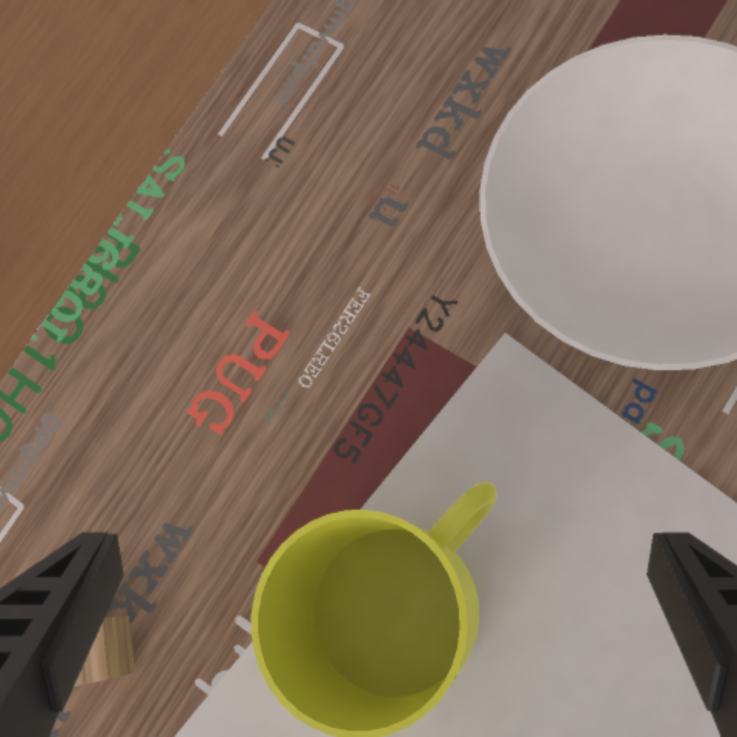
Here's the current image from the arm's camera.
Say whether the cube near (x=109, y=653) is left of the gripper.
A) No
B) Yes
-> B) Yes
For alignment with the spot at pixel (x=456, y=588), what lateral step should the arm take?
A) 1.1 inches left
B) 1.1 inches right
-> B) 1.1 inches right
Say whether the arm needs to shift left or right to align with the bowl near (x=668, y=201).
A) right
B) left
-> A) right
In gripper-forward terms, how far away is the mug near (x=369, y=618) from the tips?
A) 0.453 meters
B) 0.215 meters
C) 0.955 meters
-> B) 0.215 meters
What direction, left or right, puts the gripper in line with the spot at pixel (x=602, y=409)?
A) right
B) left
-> A) right
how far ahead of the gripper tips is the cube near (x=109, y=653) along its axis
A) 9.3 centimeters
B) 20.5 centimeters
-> B) 20.5 centimeters
